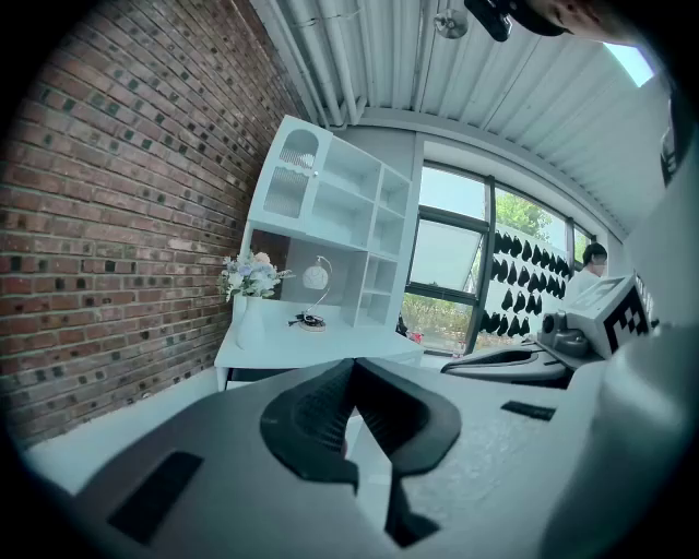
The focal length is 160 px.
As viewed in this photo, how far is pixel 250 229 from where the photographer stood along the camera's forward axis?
802 millimetres

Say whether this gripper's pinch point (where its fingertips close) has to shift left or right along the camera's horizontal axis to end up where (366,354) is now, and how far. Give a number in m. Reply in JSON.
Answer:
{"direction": "right", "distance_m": 0.060}

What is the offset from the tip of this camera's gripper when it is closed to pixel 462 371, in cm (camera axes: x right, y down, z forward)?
(8.7, 2.7, 0.5)

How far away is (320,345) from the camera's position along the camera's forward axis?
714 mm

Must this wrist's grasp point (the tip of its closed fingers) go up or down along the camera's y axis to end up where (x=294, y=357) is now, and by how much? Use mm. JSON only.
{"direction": "down", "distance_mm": 245}

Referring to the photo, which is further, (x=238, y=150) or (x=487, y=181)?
(x=487, y=181)

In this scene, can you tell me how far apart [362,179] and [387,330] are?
1181mm

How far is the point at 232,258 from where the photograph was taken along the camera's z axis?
91.2 centimetres

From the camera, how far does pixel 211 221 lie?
0.701m

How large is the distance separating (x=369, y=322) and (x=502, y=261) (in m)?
1.782

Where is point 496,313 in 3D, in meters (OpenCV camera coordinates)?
(1.722, 0.425, 1.572)

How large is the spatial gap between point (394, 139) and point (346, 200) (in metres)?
1.151

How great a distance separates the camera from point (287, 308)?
105.9 cm

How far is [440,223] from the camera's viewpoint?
169.1 cm

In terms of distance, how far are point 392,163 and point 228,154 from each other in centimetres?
142.1

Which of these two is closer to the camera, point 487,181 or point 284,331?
point 284,331

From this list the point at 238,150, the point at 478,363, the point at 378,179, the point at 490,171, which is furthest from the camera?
the point at 490,171

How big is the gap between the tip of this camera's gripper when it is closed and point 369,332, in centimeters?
97.1

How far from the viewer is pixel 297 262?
61.86 inches

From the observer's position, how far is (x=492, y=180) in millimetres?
1515

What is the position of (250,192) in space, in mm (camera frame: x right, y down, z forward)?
(-668, -569, 926)

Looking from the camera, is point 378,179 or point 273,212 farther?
point 378,179

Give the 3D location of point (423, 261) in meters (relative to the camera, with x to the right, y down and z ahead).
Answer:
(0.795, -0.186, 1.741)

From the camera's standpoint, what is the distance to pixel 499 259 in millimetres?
1565

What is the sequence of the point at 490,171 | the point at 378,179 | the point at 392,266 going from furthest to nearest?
the point at 490,171
the point at 392,266
the point at 378,179

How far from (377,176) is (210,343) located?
157.5cm

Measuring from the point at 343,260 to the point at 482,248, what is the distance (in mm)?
1601
